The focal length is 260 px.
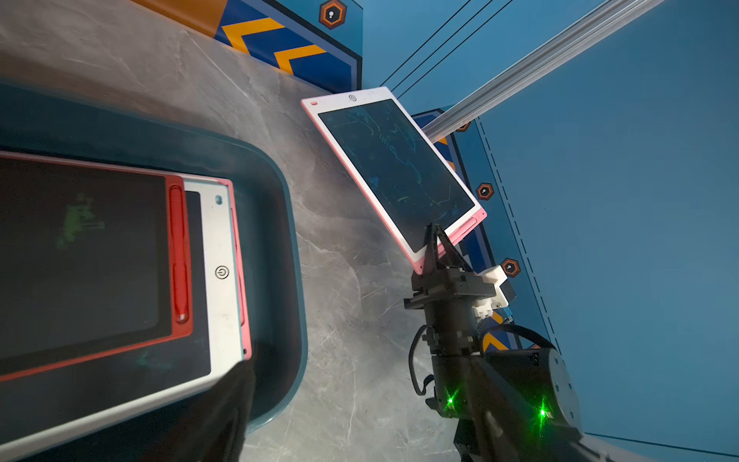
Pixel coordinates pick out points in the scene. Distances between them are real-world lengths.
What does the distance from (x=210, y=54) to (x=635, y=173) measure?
0.771 meters

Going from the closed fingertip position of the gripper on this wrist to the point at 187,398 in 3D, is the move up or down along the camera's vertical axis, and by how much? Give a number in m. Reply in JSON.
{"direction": "down", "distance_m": 0.089}

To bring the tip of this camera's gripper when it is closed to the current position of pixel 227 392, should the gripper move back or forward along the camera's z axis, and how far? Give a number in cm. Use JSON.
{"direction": "back", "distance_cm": 2.1}

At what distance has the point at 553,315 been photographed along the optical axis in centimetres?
59.6

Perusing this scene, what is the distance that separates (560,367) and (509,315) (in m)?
0.444

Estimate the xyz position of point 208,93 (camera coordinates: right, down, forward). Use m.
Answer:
(-0.201, -0.165, 0.341)

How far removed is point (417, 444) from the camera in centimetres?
41.4

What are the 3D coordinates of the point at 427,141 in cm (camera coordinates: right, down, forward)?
(11.7, -14.2, 45.9)

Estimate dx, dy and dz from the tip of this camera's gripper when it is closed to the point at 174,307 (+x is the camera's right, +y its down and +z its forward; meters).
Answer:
(-0.166, 0.016, 0.134)

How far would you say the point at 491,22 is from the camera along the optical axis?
0.493 m

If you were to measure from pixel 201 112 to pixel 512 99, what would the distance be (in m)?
0.692

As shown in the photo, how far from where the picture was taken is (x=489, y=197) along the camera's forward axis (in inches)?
27.30

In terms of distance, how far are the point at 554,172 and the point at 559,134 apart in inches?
3.14

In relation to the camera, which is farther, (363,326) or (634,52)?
(634,52)

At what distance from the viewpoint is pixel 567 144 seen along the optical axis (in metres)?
0.579

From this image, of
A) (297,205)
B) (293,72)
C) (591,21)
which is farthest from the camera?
(591,21)

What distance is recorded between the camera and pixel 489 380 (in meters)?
0.084

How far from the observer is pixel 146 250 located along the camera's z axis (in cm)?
22.7

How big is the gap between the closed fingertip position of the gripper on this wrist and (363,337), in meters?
0.327

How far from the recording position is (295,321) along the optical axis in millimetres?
265

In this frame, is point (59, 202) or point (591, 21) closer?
point (59, 202)

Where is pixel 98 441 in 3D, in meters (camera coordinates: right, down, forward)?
(-0.192, 0.147, 0.189)

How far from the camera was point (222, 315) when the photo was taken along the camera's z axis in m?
0.253

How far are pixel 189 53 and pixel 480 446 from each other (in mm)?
462

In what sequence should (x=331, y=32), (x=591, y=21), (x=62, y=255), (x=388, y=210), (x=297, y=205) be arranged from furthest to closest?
(x=591, y=21)
(x=331, y=32)
(x=297, y=205)
(x=388, y=210)
(x=62, y=255)

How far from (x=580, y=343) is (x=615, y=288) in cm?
13.2
